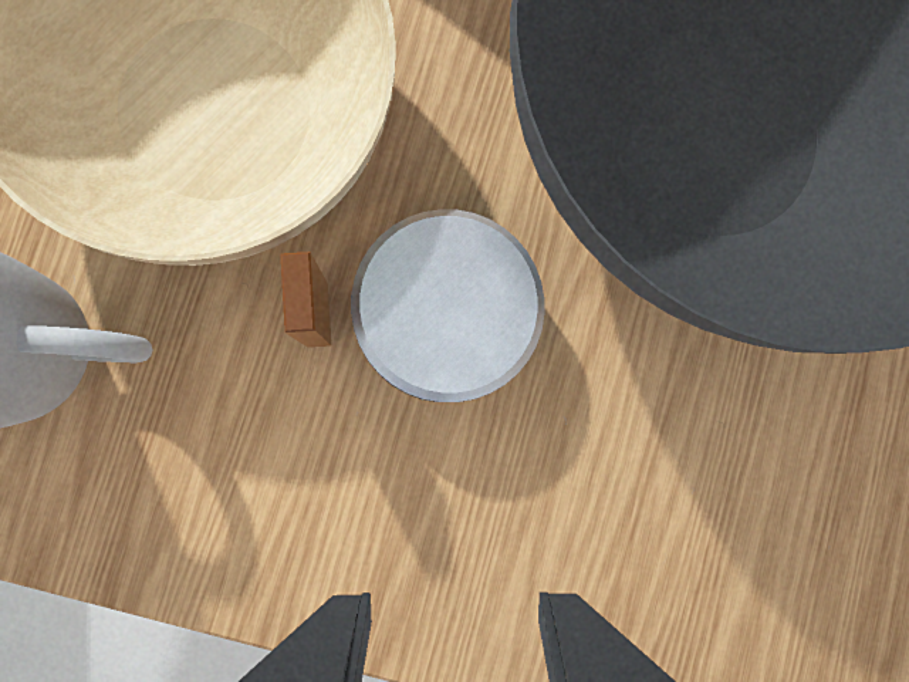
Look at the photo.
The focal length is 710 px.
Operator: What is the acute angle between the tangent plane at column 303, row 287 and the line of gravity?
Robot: ~88°
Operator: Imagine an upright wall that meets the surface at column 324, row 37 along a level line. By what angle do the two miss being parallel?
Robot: ~49°
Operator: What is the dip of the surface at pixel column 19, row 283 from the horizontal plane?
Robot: ~89°
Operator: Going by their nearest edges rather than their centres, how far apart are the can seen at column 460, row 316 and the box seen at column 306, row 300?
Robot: ~1.1 cm
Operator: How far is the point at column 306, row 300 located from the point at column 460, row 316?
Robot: ~7.2 cm
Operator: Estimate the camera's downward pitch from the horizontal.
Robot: ~83°
